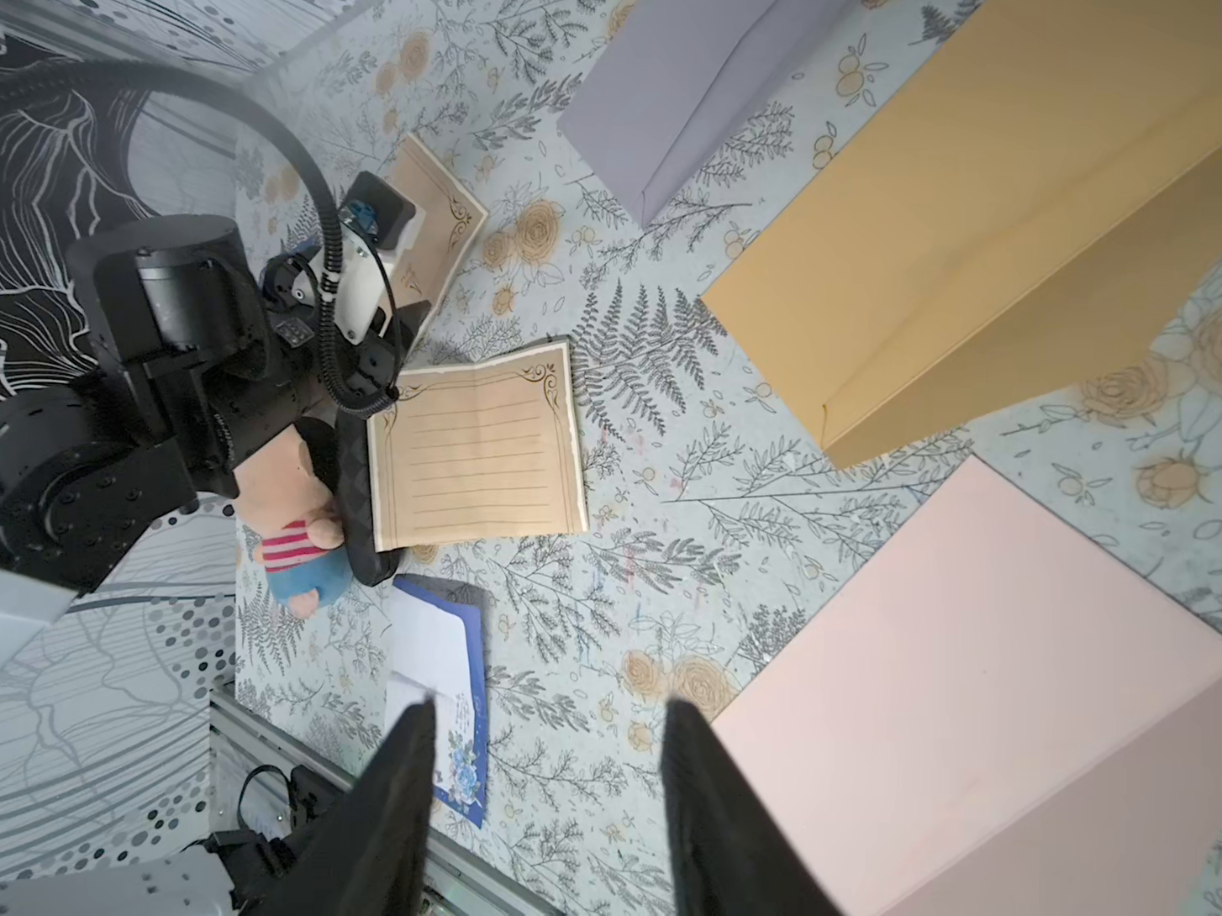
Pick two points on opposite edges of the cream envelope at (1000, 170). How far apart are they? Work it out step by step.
Real span ≈ 15.1 cm
Opposite edges: (907, 82), (1163, 325)
Apparent span = √((1163 - 907)² + (325 - 82)²) = 353 px
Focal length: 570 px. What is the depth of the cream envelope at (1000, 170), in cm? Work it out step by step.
Depth = focal length · real span / apparent span = 570 · 15.1 / 353 = 24.4 cm
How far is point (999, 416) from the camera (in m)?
0.262
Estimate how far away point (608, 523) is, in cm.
38.8
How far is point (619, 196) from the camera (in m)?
0.381
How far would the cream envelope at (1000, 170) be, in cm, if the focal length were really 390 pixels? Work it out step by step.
Depth = focal length · real span / apparent span = 390 · 15.1 / 353 = 16.7 cm
